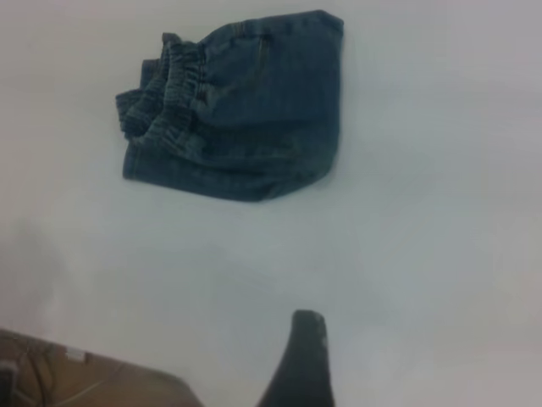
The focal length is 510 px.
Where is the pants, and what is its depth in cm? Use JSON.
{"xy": [246, 111], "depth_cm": 61.0}
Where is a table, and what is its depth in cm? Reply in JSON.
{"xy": [144, 297], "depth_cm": 60.1}
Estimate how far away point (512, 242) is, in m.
0.536
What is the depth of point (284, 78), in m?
0.619
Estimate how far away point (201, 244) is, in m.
0.608
